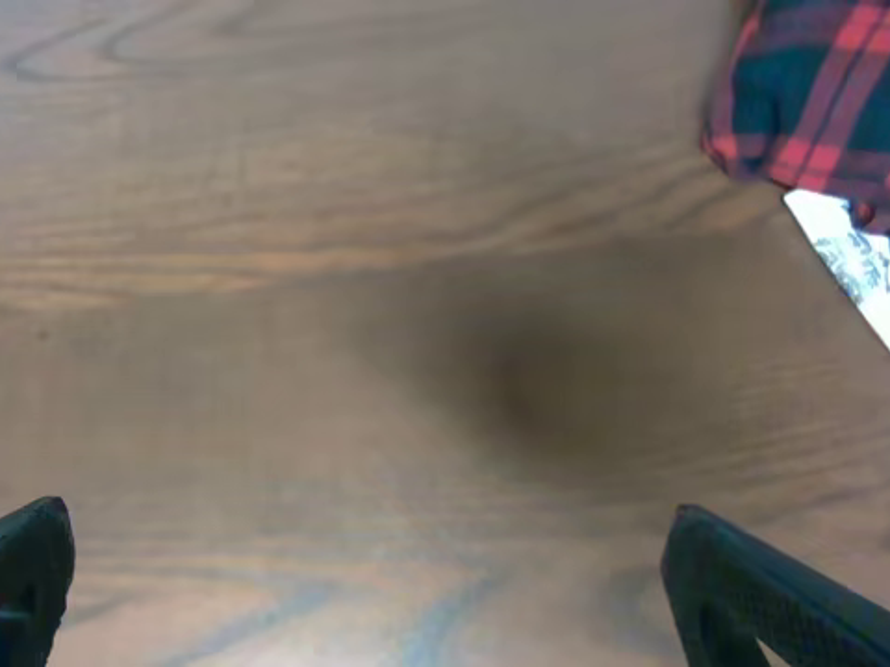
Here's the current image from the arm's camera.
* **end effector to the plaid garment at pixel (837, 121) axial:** 10 in
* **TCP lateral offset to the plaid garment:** right: 10 in
